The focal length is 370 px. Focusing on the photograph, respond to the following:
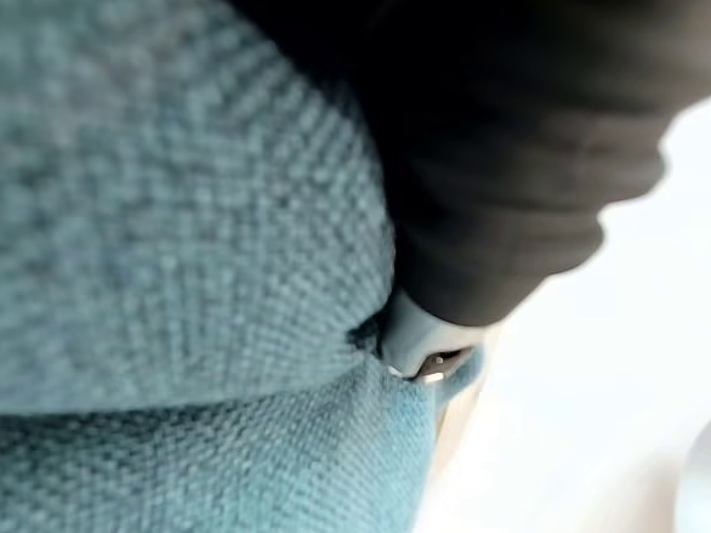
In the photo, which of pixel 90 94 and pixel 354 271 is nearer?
pixel 90 94

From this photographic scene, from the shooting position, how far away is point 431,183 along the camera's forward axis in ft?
0.212

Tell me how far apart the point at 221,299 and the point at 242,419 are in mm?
42

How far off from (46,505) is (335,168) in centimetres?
8.8

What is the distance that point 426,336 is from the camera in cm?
8.4

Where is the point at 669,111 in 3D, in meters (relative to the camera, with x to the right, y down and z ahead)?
(0.043, -0.021, 0.052)

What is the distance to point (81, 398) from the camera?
0.065m

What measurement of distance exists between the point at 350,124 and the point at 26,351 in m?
0.061

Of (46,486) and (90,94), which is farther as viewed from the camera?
(46,486)

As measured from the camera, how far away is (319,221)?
6.6cm

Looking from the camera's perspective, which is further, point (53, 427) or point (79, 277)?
point (53, 427)

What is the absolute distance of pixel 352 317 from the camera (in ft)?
0.261

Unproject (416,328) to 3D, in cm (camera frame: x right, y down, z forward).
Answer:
(1.4, 1.4, 8.3)

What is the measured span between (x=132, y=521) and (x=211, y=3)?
0.101m

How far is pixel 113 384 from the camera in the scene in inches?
2.52

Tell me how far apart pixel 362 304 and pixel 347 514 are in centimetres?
7.8

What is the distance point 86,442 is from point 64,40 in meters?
0.076

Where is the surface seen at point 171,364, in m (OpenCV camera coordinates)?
(-0.033, 0.018, 0.065)

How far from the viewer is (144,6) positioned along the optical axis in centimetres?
4.7

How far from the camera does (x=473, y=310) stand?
77mm

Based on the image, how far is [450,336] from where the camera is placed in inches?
3.26
